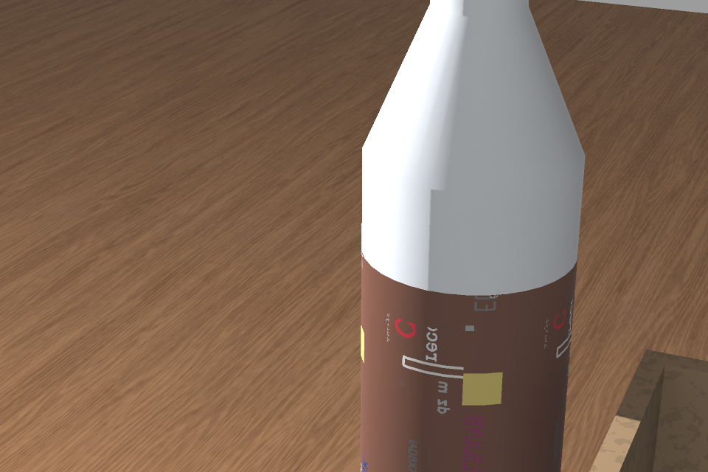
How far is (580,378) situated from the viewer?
233.0 cm

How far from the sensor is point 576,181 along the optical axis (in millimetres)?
432

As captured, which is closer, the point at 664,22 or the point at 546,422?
the point at 546,422

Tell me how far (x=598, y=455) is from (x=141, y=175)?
2.913 meters

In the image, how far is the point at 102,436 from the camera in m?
2.153

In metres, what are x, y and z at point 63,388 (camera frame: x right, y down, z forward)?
(-0.509, 0.266, 2.294)

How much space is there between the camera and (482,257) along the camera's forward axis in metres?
0.423

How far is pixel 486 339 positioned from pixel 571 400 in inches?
73.78

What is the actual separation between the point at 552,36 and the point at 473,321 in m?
4.118

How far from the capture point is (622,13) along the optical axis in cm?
472.9

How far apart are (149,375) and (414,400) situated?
193.5 cm

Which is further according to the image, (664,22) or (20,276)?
(664,22)

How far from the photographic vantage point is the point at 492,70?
0.414m

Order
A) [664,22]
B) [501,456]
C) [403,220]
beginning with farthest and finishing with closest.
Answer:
1. [664,22]
2. [501,456]
3. [403,220]

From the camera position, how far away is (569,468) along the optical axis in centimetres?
207.1

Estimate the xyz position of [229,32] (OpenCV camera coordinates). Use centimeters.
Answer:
(-42.4, -69.2, 447.1)

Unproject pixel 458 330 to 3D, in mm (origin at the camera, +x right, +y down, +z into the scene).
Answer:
(35, 31, 434)

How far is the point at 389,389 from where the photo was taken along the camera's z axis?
1.500 feet

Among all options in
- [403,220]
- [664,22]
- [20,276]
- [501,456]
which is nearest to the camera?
[403,220]

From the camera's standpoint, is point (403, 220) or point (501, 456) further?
point (501, 456)

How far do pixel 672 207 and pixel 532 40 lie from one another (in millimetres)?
2725

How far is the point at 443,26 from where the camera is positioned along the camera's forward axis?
0.418 m

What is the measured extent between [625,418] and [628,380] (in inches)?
77.22
